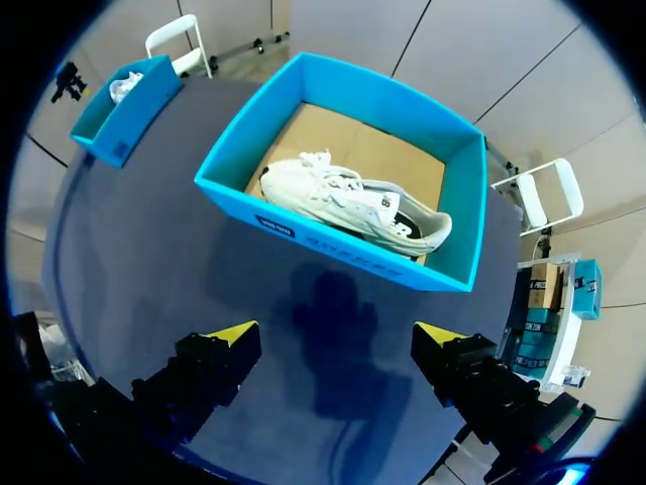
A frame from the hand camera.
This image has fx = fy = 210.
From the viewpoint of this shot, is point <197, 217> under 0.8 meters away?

Yes.

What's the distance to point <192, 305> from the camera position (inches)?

That's 11.9 inches.

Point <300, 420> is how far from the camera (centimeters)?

29.9 centimeters from the camera.

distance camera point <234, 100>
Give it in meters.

Looks like 0.373 meters.

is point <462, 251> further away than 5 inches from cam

Yes.

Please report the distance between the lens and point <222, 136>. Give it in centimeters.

Roughly 21.4 centimeters from the viewpoint.

